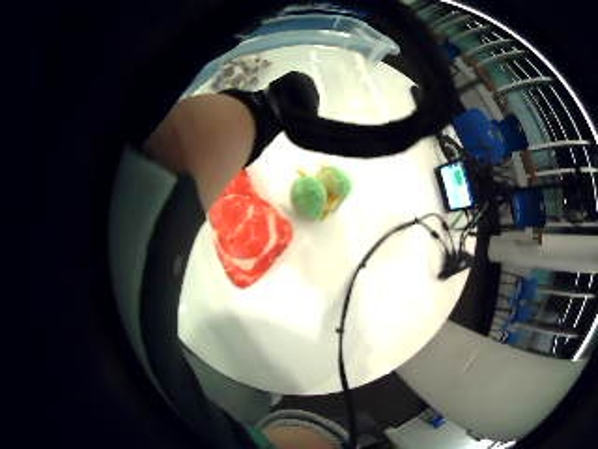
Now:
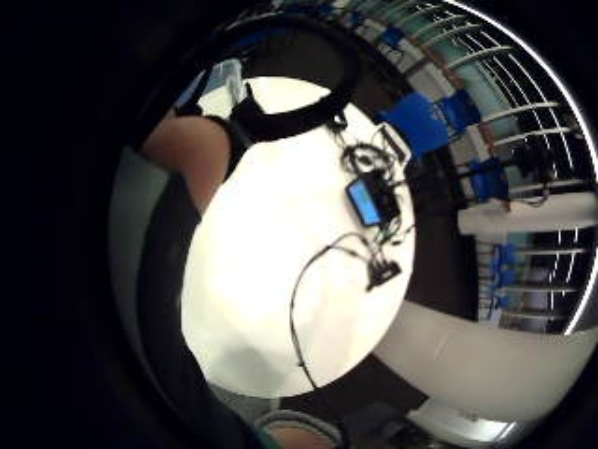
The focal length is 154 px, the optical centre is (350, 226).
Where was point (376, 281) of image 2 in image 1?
[449, 270]
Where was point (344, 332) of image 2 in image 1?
[408, 321]
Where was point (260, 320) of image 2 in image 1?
[325, 291]
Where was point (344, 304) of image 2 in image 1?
[418, 287]
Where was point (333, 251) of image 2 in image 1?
[418, 227]
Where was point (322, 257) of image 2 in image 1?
[411, 229]
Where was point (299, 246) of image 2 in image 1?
[394, 210]
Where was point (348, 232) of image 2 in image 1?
[433, 213]
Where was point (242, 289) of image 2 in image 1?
[316, 243]
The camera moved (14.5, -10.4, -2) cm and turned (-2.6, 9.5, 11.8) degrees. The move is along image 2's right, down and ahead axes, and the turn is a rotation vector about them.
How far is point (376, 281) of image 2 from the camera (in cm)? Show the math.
Match in image 1: (449, 270)
Lens distortion: too large to triangulate
Depth by eye ≈ 39.0 cm
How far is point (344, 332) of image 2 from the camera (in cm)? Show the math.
Match in image 1: (408, 321)
Lens distortion: too large to triangulate
Depth by eye ≈ 35.8 cm
